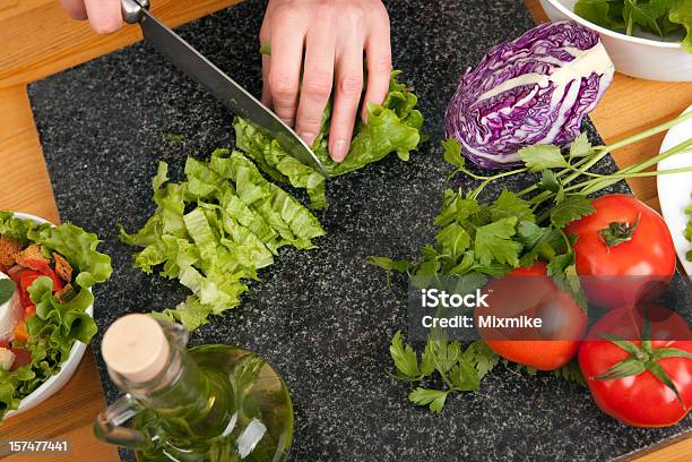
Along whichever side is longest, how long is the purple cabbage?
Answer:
approximately 116mm
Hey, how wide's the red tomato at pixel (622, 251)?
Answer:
approximately 72mm
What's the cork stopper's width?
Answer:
approximately 31mm
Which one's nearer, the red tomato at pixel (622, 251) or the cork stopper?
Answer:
the cork stopper
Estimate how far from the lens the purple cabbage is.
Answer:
approximately 760mm
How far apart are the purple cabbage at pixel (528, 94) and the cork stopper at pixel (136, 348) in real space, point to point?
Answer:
approximately 353mm
